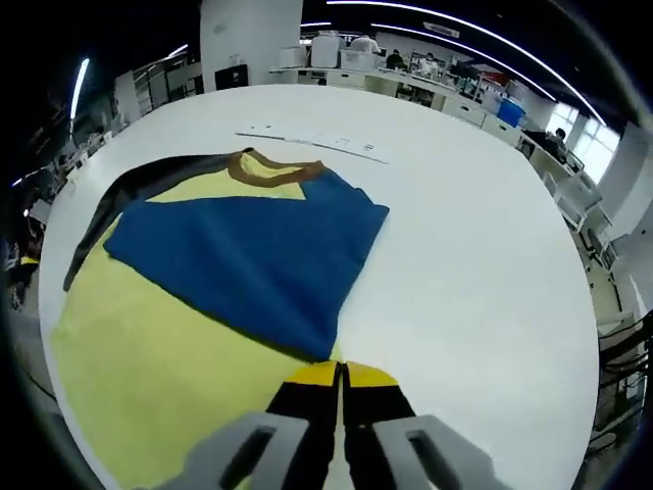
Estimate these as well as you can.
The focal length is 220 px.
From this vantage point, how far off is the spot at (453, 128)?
47 cm
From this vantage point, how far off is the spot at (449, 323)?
15 cm
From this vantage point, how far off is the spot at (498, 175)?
33 cm
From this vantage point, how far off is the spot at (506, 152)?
46 cm
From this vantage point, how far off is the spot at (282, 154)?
27 cm
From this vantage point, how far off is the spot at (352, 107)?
46 cm
